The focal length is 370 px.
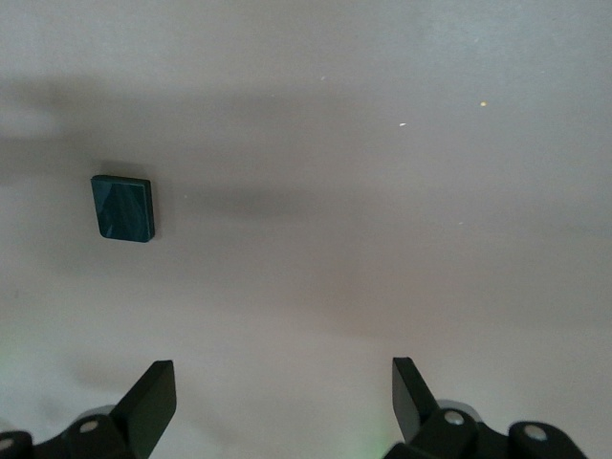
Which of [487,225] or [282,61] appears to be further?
[487,225]

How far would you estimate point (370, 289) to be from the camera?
492mm

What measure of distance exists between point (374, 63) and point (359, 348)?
1.235 feet

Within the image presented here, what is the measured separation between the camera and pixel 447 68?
0.38 meters

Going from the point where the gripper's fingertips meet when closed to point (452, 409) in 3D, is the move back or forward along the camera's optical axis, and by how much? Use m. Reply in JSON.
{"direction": "back", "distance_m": 0.055}

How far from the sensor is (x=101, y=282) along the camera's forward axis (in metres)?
0.55

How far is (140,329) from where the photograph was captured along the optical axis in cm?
57.7

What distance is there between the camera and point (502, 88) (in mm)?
375

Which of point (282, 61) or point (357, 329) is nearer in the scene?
point (282, 61)

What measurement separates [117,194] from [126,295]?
0.17 m

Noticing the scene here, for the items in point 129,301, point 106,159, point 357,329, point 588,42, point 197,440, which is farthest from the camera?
point 197,440

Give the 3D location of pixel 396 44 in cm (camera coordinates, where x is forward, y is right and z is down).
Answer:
(37.2, 8.9, -18.9)

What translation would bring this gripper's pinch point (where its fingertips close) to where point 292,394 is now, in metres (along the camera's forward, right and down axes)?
(0.426, -0.015, 0.202)

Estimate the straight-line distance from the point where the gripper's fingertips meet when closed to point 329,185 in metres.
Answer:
0.30

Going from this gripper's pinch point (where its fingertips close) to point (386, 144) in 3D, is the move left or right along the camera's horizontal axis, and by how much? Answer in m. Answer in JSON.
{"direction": "right", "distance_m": 0.099}

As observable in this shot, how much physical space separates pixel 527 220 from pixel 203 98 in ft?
1.31

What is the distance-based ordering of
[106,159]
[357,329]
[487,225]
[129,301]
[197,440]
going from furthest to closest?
[197,440], [129,301], [357,329], [106,159], [487,225]

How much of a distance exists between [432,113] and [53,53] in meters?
0.43

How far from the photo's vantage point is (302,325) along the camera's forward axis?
531 mm

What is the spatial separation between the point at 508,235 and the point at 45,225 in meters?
0.62

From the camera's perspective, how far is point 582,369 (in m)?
0.50

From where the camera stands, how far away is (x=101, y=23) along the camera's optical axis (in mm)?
400

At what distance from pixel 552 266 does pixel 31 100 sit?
2.184 feet

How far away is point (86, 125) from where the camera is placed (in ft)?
1.48

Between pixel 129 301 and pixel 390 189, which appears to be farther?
pixel 129 301

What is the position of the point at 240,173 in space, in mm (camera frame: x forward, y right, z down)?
(450, -82, -70)

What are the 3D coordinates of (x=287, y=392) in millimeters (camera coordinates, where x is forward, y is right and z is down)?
(590, -33, 259)
